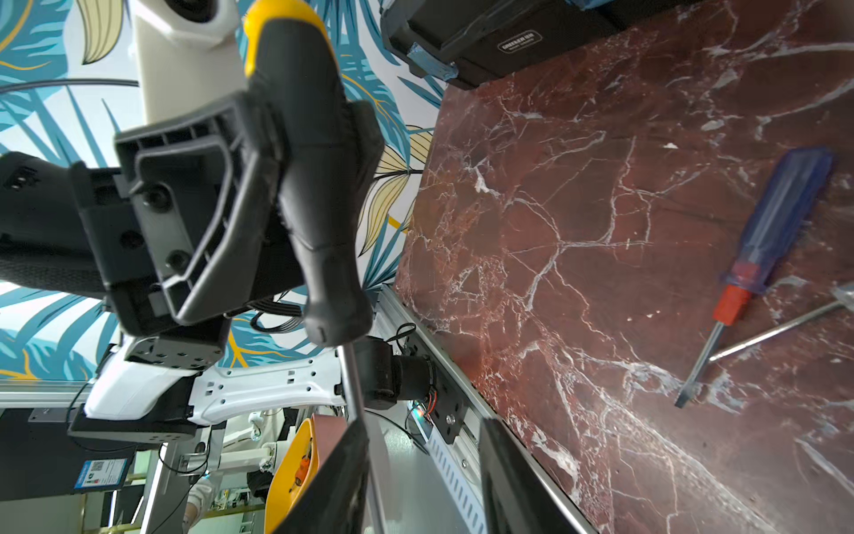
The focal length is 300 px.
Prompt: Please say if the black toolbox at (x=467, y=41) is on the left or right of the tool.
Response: right

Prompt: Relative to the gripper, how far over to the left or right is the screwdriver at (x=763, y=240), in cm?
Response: right 20.7 centimeters

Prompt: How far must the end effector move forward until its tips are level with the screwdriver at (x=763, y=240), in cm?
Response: 10.7 centimeters

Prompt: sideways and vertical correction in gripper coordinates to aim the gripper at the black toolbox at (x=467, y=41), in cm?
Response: right 5.5 centimeters and up 14.9 centimeters

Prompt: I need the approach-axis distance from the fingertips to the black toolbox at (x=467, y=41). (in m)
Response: 0.376 meters

